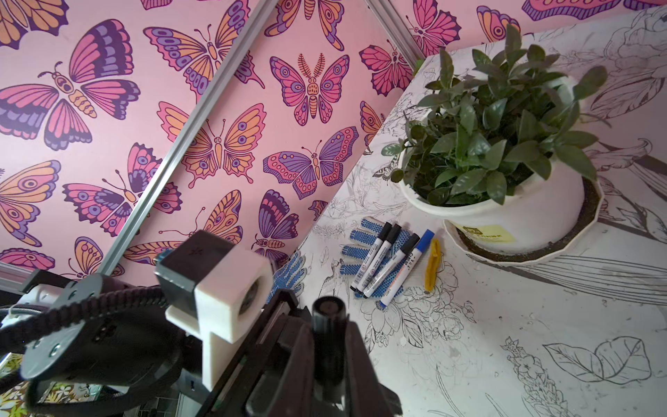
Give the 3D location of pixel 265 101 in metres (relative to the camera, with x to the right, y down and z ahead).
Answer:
(-0.159, -0.244, 0.605)

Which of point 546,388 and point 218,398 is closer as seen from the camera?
point 218,398

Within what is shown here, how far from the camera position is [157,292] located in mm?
126

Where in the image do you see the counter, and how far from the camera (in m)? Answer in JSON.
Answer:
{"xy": [505, 307], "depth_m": 0.271}

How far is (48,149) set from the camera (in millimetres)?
500

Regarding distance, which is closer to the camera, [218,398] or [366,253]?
[218,398]

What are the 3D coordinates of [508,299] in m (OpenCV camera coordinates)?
(0.211, 0.105, 0.273)

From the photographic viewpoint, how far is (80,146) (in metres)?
0.52

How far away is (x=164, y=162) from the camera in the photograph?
0.55 metres

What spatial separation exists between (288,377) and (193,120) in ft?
1.99

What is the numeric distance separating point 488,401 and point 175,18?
2.582 feet

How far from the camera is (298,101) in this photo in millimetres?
632

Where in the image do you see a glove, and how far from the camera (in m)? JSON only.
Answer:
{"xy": [360, 236], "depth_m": 0.506}

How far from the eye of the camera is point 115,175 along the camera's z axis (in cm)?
55.3

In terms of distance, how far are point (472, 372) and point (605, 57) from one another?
0.42 m

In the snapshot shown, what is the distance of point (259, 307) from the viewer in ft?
0.42

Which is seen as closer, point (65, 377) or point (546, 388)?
point (65, 377)

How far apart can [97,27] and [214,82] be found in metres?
0.22

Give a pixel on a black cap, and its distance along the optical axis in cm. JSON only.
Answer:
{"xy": [327, 313], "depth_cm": 8.3}

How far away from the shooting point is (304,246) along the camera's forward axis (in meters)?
0.67
